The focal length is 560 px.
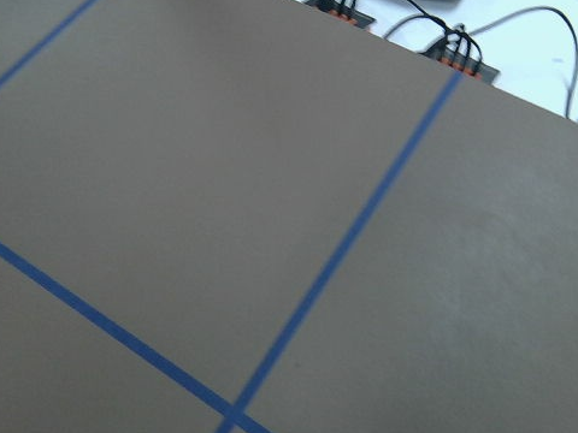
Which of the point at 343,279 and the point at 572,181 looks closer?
the point at 343,279

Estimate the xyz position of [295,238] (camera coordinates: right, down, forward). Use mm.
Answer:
(6, 20, 490)

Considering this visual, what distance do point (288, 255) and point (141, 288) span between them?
12.7 cm

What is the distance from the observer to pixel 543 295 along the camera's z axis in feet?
1.512

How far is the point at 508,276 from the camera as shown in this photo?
0.470 meters

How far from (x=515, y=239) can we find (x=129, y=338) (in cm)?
33.7

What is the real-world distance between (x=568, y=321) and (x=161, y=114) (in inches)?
16.32

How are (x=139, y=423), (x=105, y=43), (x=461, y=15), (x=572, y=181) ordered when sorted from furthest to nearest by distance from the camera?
(x=461, y=15) → (x=105, y=43) → (x=572, y=181) → (x=139, y=423)

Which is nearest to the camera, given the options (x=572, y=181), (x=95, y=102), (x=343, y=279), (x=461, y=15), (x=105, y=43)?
(x=343, y=279)

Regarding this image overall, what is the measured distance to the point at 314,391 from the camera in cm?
43.0

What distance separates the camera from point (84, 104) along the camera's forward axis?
56.7cm

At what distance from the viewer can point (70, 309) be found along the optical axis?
1.527 feet

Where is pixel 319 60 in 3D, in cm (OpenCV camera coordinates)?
(3.3, -16.5, 58.6)

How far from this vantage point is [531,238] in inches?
19.09

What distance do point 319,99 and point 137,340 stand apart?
0.289 meters

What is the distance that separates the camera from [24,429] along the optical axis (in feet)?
1.384

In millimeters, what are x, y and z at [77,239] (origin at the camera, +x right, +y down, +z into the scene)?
(-187, 21, 495)

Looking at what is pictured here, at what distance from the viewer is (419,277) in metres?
0.471

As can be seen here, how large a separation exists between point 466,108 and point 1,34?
509 millimetres

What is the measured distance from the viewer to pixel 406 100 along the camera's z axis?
1.832ft

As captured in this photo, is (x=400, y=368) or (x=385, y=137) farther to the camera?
(x=385, y=137)

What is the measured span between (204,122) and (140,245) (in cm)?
14.3

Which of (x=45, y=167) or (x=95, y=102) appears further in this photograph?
(x=95, y=102)
